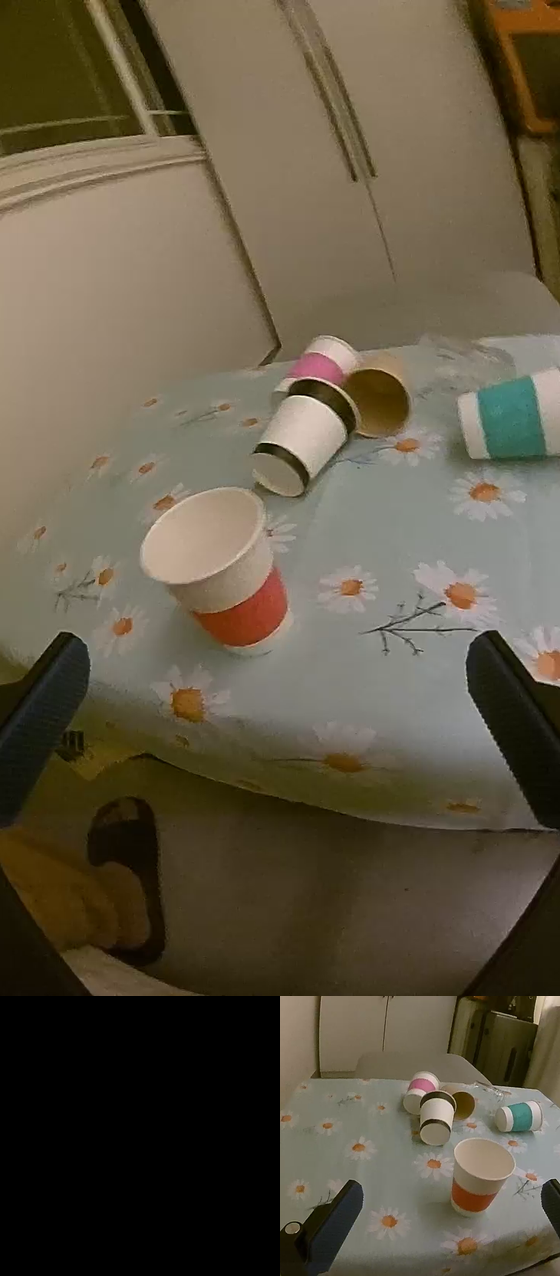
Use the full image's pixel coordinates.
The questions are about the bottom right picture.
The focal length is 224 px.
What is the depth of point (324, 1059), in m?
1.455
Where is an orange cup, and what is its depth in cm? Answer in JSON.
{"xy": [478, 1177], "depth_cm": 23.1}
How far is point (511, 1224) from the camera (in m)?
0.279
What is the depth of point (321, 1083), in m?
0.533
